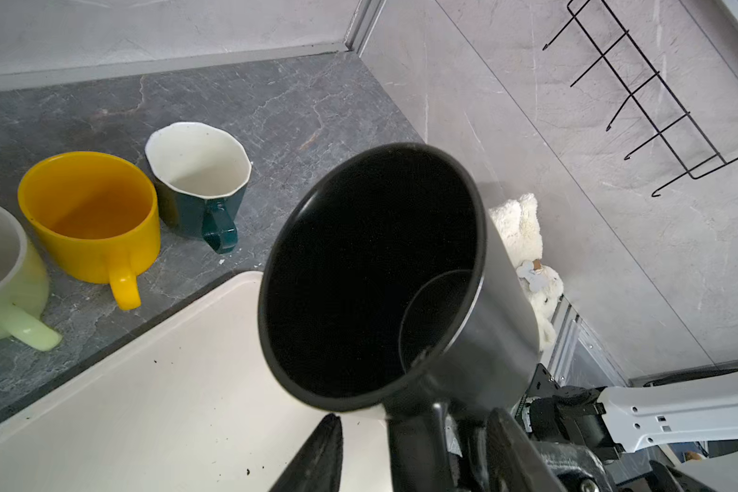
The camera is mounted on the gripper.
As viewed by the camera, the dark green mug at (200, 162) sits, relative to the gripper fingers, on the left.
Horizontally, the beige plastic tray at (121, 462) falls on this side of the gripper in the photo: left
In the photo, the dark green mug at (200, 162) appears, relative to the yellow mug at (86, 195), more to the right.
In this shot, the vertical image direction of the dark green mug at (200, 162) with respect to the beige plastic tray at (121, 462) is up.
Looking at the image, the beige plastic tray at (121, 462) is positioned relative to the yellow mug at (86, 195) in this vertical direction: down.
